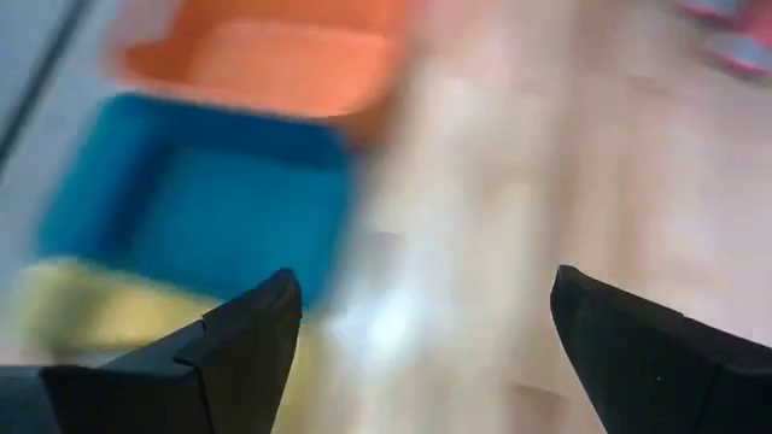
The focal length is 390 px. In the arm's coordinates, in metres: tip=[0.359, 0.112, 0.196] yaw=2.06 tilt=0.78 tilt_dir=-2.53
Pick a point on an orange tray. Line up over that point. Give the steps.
Orange tray: at (287, 58)
Where the gripper would land: (437, 352)
Gap right in the picture ≈ -0.120 m
Gap up in the picture ≈ 0.251 m
Picture right, in the arm's axes = (cos(yaw), sin(yaw)) = (cos(2.06), sin(2.06)) = (-0.470, 0.883)
Picture up, in the arm's axes = (-sin(yaw), cos(yaw)) = (-0.883, -0.470)
Move = gap right × picture right + gap up × picture up = -0.120 × (-0.470, 0.883) + 0.251 × (-0.883, -0.470) = (-0.165, -0.224) m
Target = tip + move = (0.359, 0.112) + (-0.165, -0.224) = (0.194, -0.112) m
Length of the move = √((-0.165)² + (-0.224)²) = 0.278 m
Lined up before moving (within 0.02 m)? 0.278 ≥ 0.02, so no
